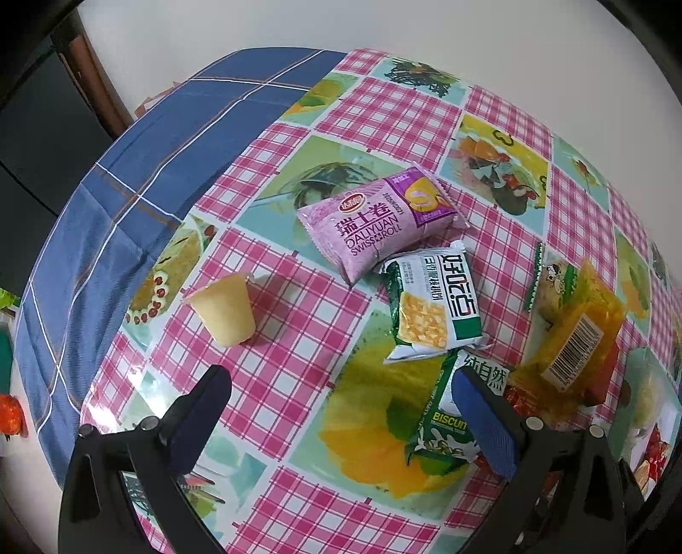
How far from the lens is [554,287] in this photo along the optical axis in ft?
0.494

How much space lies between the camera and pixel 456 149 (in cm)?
20.7

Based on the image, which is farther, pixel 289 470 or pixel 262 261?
pixel 262 261

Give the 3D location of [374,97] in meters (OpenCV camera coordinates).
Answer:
(0.038, -0.216, 0.229)

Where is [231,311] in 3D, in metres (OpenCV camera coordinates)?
(-0.061, 0.010, 0.137)

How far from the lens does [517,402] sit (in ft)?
0.440

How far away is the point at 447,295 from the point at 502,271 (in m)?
0.074

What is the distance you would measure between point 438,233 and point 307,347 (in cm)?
12.5

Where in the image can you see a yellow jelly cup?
(224, 309)

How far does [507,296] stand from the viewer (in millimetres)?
170

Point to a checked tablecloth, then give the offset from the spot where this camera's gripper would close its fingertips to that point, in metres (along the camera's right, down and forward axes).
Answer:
(273,371), offset (-0.041, 0.014, 0.025)

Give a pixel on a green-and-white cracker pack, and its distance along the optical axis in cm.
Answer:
(431, 311), 13.9 cm

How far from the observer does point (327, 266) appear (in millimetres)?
175

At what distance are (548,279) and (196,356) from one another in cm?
26.2

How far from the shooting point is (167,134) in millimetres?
235

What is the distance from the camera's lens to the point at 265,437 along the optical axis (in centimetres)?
14.1

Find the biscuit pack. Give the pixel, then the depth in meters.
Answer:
[448, 431], 0.120 meters

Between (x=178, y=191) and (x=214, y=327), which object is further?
(x=178, y=191)

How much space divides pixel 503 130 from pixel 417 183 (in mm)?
185

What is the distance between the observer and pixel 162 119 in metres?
0.251

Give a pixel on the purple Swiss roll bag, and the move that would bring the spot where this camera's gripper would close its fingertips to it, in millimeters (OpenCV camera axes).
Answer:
(380,223), offset (24, -75, 18)

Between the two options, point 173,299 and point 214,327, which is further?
point 173,299
